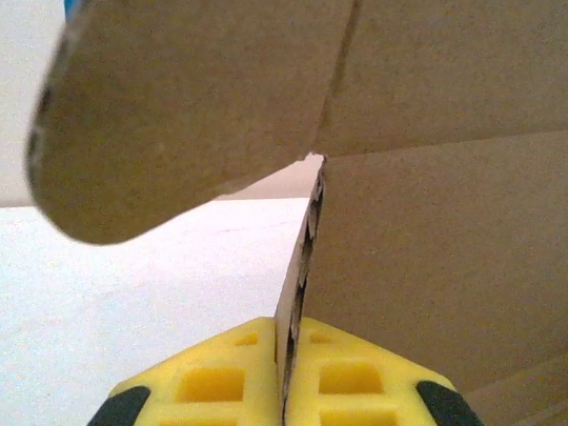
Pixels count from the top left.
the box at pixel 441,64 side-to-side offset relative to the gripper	right by 3.1 cm
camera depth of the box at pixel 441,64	8.1 cm
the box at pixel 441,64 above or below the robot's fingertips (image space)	above
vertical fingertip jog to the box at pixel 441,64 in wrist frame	up by 5.8 cm
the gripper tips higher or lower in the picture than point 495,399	higher
